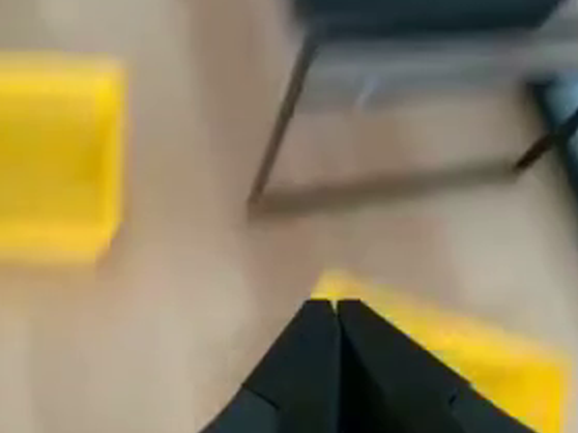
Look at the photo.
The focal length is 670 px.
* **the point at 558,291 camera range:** 0.468 metres.
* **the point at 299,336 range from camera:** 0.090 metres.
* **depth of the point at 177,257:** 0.425 metres.
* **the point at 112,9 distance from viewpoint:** 0.489 metres.
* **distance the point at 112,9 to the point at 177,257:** 0.200 metres.
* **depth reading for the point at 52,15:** 0.477 metres.
